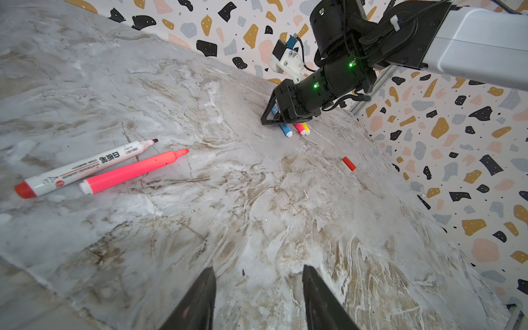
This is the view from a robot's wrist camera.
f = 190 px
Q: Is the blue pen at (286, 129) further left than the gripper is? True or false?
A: False.
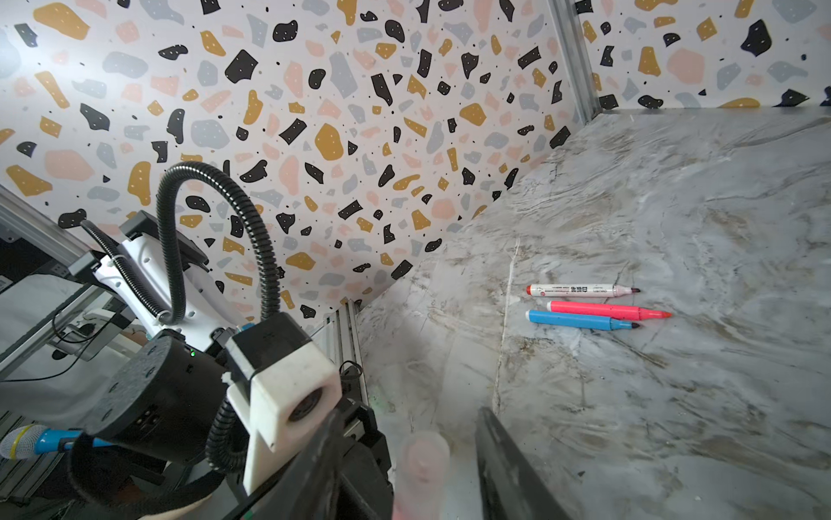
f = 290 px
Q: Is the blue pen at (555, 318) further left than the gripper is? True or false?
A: False.
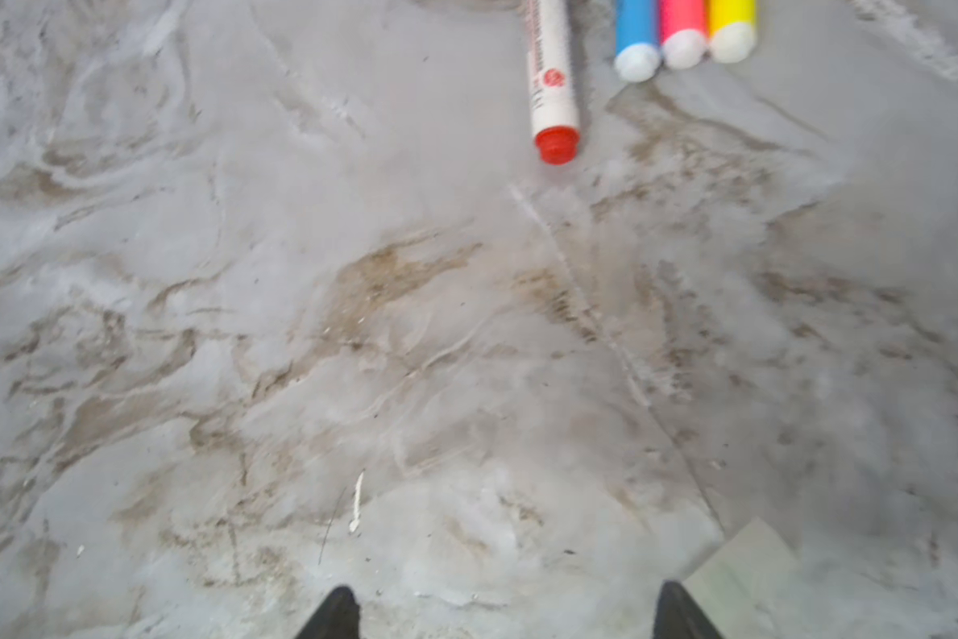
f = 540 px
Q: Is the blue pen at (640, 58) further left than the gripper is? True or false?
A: False.
